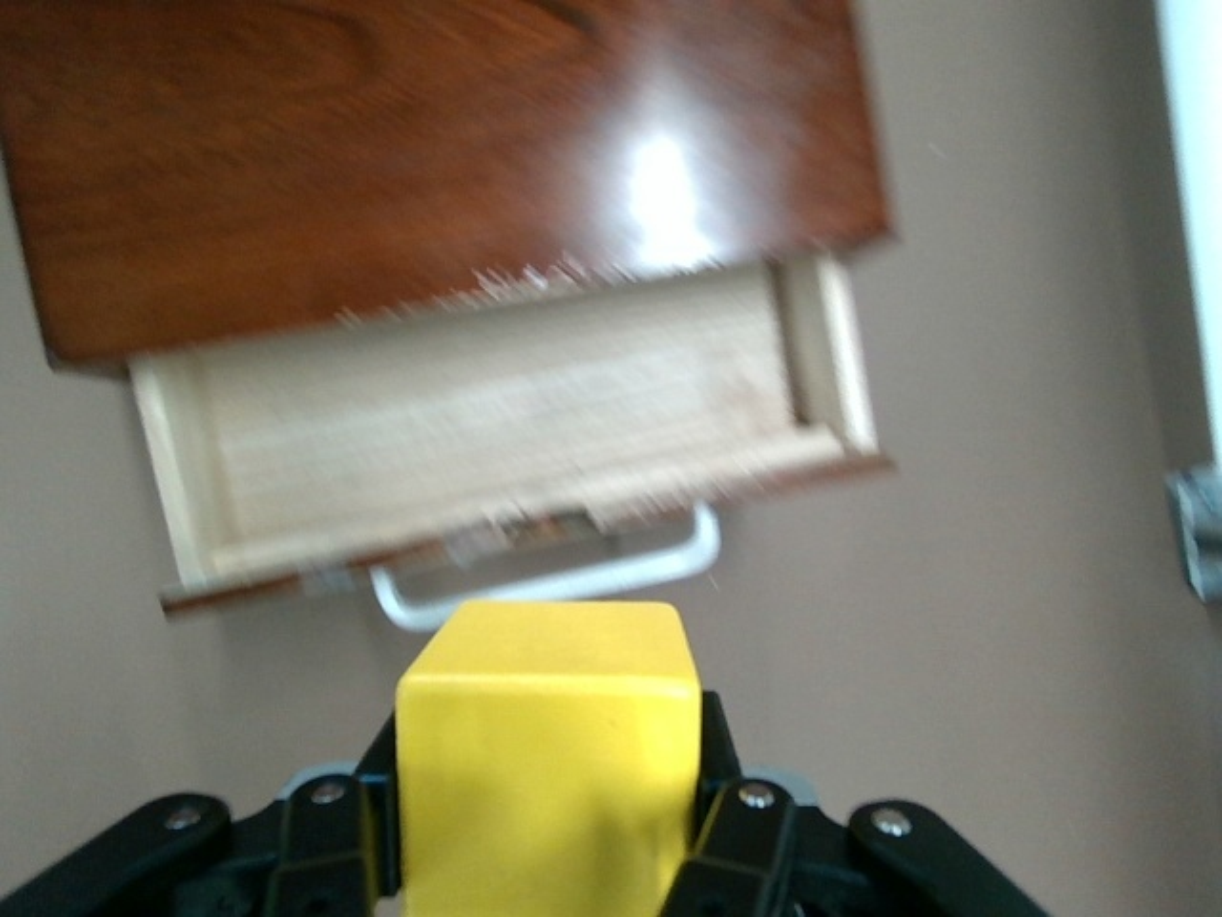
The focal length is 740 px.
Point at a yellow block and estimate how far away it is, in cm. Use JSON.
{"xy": [548, 717], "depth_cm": 11.9}
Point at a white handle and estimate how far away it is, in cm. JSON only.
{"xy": [676, 562], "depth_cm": 34.6}
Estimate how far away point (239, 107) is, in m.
0.283
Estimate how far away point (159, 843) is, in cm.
10.1
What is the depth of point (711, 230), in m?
0.305
